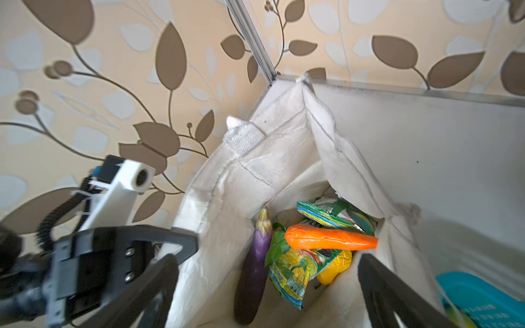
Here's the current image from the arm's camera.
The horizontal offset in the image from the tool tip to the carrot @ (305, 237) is two inches to the right.
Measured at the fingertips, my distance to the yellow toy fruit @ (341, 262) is eleven inches.
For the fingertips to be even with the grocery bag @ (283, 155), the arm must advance six inches.
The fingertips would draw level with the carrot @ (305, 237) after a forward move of five inches.
